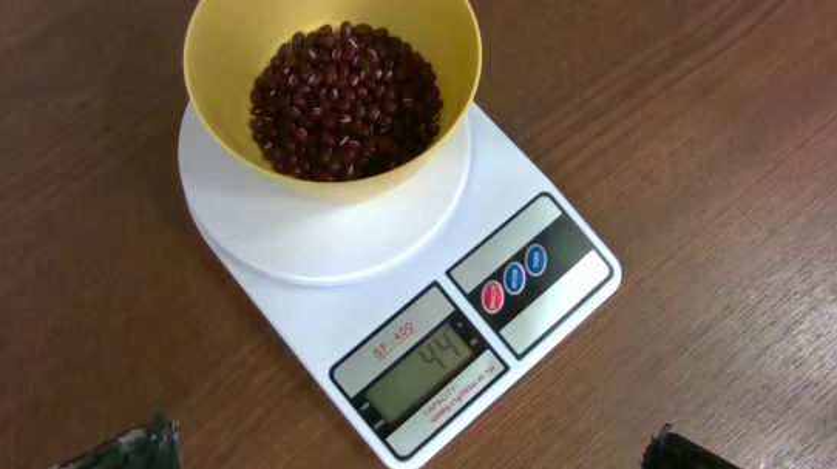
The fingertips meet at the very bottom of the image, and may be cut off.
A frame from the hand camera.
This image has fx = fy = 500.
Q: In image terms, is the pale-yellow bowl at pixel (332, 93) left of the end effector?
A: yes
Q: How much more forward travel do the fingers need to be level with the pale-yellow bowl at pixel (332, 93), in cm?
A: 17.6
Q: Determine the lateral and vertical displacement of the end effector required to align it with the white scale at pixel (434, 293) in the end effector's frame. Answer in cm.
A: right by 0.8 and down by 4.1
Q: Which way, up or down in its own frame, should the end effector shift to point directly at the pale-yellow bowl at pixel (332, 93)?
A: up
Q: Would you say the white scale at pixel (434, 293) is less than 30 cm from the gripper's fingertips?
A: yes
